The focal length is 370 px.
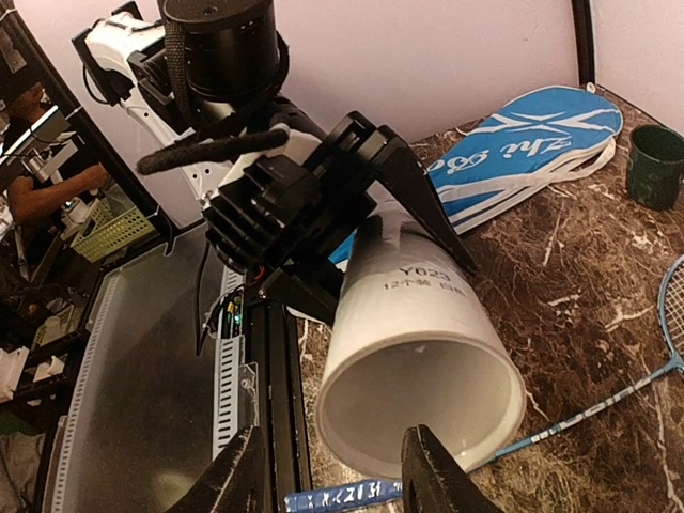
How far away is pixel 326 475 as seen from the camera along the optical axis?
329 millimetres

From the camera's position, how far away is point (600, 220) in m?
0.389

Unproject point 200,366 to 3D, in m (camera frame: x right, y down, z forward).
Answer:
(-0.190, 0.157, 0.490)

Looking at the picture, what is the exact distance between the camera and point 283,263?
0.206 m

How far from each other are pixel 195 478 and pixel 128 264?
0.588 metres

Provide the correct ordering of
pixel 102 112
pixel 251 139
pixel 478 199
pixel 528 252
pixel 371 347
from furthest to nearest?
pixel 102 112 → pixel 478 199 → pixel 528 252 → pixel 251 139 → pixel 371 347

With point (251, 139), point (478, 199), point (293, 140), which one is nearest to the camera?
point (251, 139)

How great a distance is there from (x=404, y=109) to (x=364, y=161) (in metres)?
0.568

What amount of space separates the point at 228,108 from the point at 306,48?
47.0cm

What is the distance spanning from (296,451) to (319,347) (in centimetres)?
13.0

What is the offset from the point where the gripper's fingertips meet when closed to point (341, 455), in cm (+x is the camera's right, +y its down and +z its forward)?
(0.3, 1.3, 1.5)

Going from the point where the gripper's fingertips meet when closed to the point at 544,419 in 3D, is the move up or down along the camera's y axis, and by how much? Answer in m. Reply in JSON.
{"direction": "down", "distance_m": 0.100}

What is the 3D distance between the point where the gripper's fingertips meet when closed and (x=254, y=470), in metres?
0.023

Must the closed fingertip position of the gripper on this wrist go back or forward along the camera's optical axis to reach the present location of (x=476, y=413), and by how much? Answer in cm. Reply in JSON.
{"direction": "forward", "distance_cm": 2.2}

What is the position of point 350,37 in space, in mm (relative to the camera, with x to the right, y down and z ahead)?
(31, -383, 562)

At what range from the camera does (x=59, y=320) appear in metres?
1.053

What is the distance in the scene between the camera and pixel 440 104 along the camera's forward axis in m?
0.669

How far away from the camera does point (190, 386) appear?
1.542 feet

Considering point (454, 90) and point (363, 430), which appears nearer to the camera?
point (363, 430)

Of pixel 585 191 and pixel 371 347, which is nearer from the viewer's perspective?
pixel 371 347

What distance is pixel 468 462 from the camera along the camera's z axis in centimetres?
10.9

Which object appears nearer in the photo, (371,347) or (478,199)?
(371,347)

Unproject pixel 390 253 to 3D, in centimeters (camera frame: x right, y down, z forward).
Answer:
(2.6, -0.1, 15.9)

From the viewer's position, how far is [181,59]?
15.9 centimetres

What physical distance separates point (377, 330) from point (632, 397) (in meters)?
0.331

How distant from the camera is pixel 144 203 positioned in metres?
0.714
